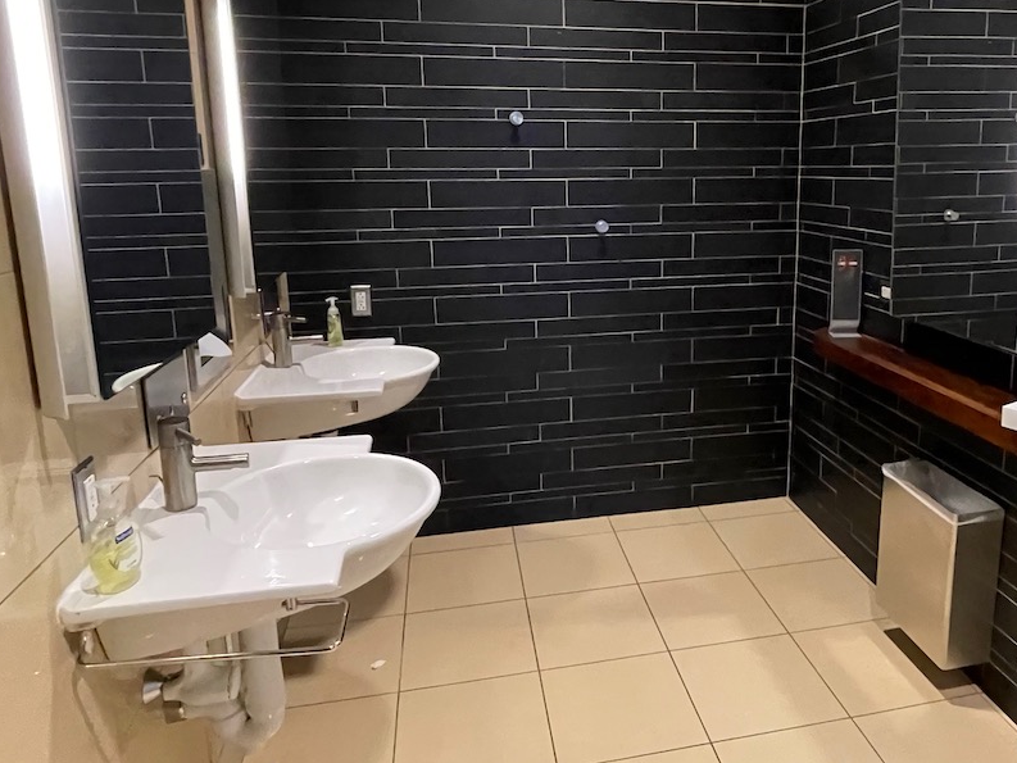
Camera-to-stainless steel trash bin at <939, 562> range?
I'd say 1.64 m.

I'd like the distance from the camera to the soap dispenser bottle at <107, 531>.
0.99 m.

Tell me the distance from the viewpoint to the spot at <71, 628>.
Depth: 0.95 m.

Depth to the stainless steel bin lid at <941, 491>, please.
Looks like 1.71 m.

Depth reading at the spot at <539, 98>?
It's 2.15 m away.

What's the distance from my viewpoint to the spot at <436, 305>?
2.19 m or so.

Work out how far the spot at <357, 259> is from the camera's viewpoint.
Approximately 2.11 m.

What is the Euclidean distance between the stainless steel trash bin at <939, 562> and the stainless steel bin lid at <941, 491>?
Close to 0.14 m.

